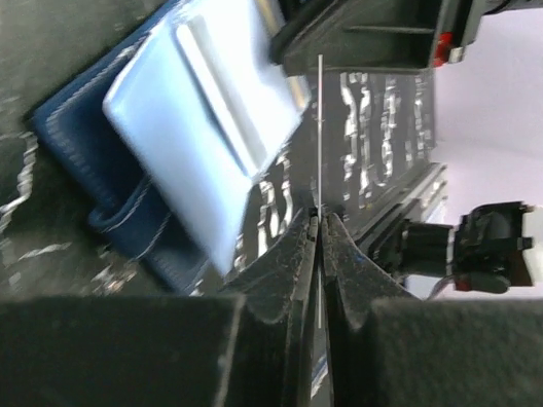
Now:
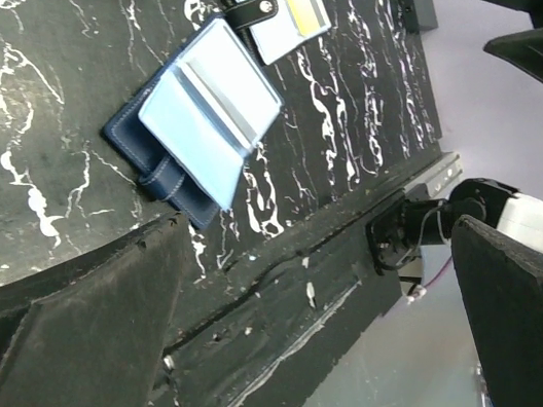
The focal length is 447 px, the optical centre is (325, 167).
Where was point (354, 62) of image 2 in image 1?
hidden
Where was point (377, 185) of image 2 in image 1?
[377, 198]
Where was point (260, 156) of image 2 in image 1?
[281, 159]
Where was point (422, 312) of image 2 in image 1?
hidden
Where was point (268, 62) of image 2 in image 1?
hidden
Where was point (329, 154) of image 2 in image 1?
[348, 160]
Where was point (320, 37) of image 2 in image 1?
hidden
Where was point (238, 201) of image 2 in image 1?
[248, 225]
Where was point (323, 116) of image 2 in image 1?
[348, 111]
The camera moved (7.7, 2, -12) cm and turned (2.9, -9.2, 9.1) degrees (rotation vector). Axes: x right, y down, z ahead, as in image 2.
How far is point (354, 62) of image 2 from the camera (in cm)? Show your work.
Same point in image 1: hidden, so can't triangulate
Estimated depth ≈ 58.1 cm
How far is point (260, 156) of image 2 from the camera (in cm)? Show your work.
Same point in image 1: (281, 159)
Lens distortion: small
Without the rotation = (281, 159) rotated by (-2.9, 9.2, -9.1) degrees = (354, 183)
Parallax in x = 354 − 260 = 94 px
Pixels from centre = 354 − 325 = 29 px
Depth = (focal length × move right − pixels from centre × move ahead) / parallax = (447 × 7.7 − 29 × (-12)) / 94 = (3441.9 − (-348)) / 94 = 3789.9 / 94 = 40.3 cm
